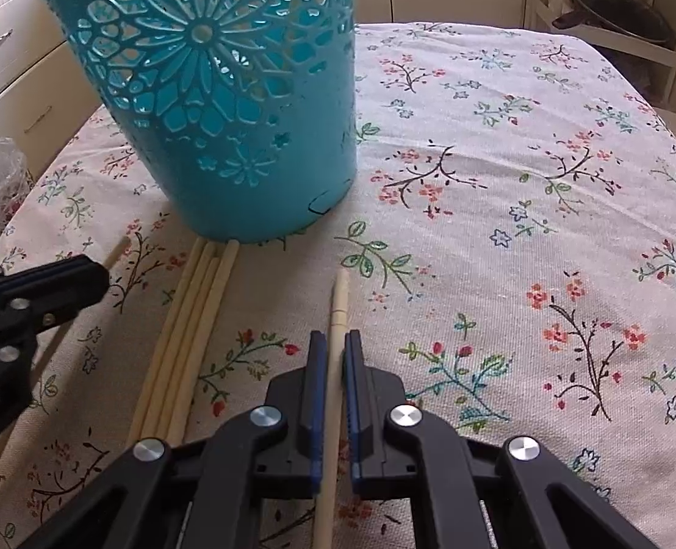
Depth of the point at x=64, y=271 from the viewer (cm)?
The distance between the lens and the point at x=64, y=271 is 12.0 centimetres.

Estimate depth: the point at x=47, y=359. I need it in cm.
From the lens, the point at x=47, y=359 is about 13.5 centimetres away.

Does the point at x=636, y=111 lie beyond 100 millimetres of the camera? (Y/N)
Y

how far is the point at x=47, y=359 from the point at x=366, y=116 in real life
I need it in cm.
As the crow flies, the point at x=366, y=116 to the point at x=47, y=359 is 22.2 centimetres.

